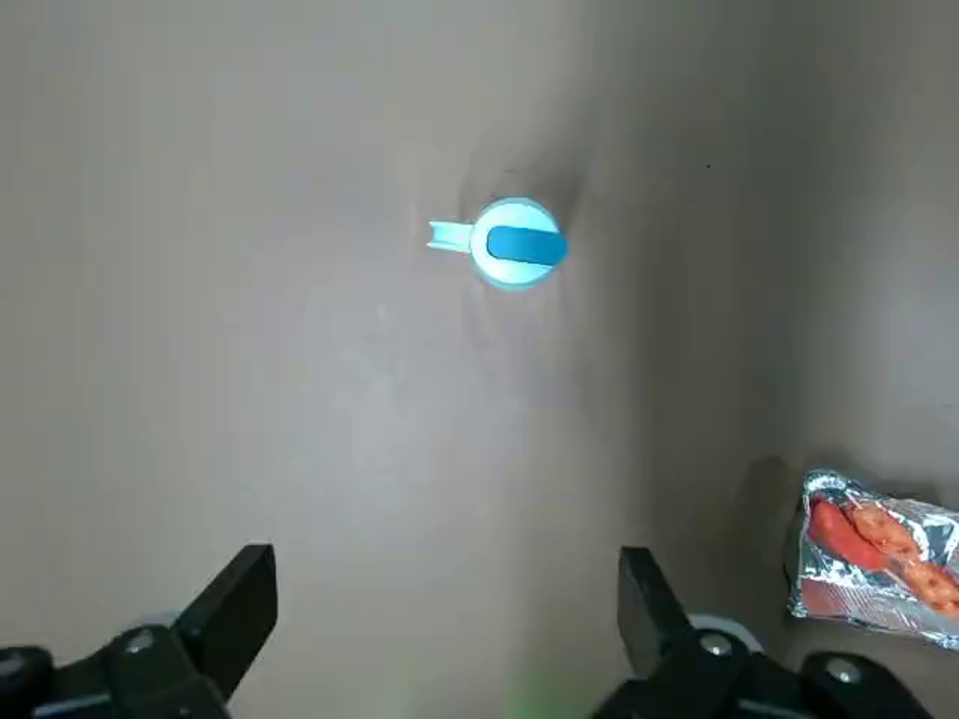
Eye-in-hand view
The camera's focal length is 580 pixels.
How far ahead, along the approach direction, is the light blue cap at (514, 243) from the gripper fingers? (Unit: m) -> 0.248
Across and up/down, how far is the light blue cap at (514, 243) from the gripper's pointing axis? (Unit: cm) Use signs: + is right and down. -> (2.6, -10.3)
